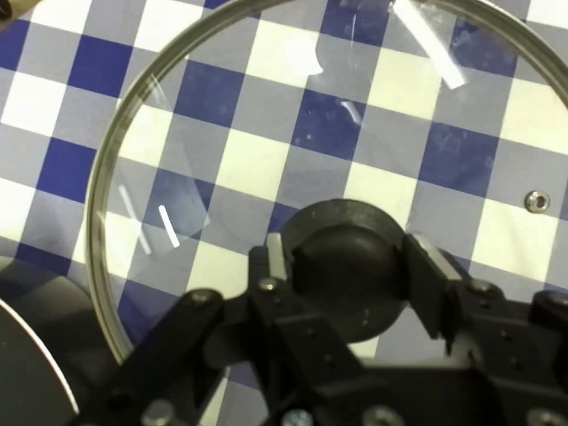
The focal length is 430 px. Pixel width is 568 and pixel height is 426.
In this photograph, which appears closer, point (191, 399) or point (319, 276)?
point (191, 399)

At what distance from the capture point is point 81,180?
0.308 m

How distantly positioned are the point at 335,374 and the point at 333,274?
0.071 metres

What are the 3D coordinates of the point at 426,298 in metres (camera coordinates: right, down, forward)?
(0.048, 0.029, 0.148)

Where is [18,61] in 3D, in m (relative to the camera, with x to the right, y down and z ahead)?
(-0.202, -0.115, 0.321)

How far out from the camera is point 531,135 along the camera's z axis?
281mm

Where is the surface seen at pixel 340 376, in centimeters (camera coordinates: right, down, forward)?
(1.1, 3.2, 8.5)

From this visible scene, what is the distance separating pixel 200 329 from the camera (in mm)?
104

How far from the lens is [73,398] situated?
0.183m

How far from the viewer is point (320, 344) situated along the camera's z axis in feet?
0.309

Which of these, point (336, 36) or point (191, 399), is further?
point (336, 36)

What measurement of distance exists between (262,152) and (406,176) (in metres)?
0.095

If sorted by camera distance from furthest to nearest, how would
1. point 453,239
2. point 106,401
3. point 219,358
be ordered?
point 453,239 → point 219,358 → point 106,401

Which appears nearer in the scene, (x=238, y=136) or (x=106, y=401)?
(x=106, y=401)

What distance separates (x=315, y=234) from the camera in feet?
0.525

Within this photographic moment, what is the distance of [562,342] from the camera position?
118mm

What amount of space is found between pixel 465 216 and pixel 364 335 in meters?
0.154

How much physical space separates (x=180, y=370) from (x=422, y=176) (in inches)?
9.04

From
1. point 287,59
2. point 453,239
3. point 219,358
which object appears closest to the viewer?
point 219,358

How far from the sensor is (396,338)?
275 millimetres

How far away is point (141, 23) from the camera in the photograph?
314 millimetres

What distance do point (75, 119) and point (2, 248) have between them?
0.109m

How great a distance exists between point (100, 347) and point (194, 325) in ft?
0.503
